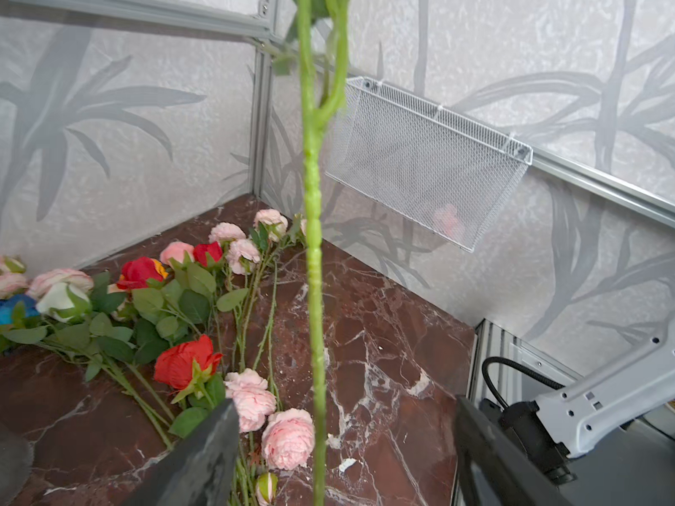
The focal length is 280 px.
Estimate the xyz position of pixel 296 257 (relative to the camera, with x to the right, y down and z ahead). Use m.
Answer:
(-0.098, 0.011, 0.694)

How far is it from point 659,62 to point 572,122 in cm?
11.2

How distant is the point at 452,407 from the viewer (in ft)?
1.681

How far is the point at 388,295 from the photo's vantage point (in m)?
0.680

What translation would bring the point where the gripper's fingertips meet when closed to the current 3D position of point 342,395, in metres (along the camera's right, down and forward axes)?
(0.008, 0.173, 0.383)

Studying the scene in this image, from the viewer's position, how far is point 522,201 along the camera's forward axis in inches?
21.90

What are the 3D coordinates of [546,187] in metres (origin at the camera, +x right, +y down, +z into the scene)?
(0.397, -0.117, 0.528)

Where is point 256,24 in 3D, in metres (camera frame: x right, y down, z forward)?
(-0.169, -0.450, 0.601)

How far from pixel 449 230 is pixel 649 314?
41.6 centimetres

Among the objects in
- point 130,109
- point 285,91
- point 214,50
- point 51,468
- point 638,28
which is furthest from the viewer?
point 285,91

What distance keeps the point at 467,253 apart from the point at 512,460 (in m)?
0.650

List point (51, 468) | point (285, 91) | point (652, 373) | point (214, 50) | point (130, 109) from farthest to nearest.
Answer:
point (285, 91)
point (214, 50)
point (130, 109)
point (51, 468)
point (652, 373)

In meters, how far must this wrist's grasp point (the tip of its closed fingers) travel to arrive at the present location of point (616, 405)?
0.388

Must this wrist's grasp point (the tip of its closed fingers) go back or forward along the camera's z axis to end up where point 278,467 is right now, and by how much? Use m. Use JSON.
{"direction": "forward", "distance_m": 0.274}

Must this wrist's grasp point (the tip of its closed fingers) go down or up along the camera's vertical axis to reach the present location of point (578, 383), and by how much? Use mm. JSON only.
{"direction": "down", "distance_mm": 98}

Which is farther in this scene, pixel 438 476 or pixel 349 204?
pixel 349 204

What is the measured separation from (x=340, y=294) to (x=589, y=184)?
1.634 ft

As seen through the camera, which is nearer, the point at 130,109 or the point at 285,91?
the point at 130,109

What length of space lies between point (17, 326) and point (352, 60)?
0.694m

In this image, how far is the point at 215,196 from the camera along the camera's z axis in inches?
30.22

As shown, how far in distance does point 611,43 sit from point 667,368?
1.421 ft

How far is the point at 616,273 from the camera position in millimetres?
530

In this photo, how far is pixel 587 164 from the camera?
0.485 m

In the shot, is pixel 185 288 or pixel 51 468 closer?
pixel 51 468

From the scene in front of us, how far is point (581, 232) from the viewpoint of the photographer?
1.740 ft

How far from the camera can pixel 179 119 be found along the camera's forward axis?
23.46 inches

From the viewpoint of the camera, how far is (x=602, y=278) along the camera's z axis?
21.45 inches
